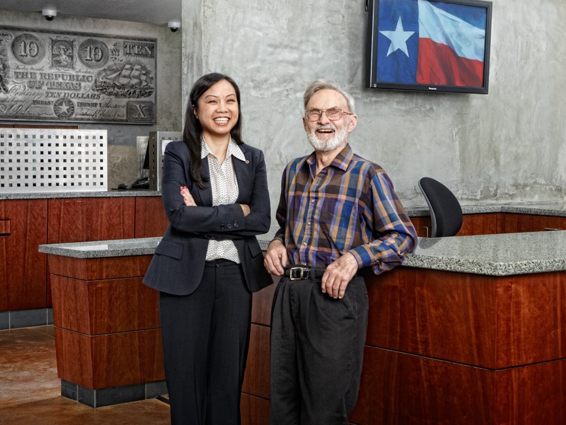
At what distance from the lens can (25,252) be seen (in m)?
5.55

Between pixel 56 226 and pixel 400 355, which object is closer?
pixel 400 355

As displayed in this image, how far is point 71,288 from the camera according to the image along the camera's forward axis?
3.81 metres

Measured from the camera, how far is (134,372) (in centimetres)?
385

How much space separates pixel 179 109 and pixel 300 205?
7.81 metres

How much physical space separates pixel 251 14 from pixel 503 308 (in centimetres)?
306

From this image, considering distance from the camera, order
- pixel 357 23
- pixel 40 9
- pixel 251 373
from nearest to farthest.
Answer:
1. pixel 251 373
2. pixel 357 23
3. pixel 40 9

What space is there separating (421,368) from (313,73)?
2986 mm

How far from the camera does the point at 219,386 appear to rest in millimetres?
2633

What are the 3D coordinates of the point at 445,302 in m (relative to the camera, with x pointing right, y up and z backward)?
(0.49, -0.27, -2.31)

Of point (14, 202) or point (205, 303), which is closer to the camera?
point (205, 303)

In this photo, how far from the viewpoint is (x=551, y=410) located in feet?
7.59

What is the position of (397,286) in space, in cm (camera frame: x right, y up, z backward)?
(37, -24, -246)

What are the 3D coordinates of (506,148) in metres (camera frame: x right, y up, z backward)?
(1.81, 0.51, -6.23)

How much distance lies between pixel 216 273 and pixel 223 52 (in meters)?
2.40

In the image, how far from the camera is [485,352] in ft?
7.22

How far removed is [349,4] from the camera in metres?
5.20

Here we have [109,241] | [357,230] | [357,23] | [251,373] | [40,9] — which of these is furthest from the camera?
[40,9]

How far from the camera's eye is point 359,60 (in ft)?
17.3

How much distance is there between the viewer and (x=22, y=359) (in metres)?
4.71

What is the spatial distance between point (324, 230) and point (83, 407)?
80.8 inches

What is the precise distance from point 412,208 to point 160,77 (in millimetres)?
5184

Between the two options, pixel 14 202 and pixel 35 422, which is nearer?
pixel 35 422
